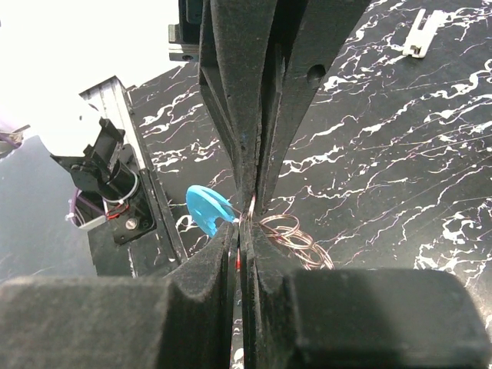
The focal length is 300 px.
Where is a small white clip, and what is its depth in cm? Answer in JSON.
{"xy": [419, 38], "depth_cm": 51.2}
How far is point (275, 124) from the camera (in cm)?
13.2
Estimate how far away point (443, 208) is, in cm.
38.8
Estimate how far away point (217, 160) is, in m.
0.510
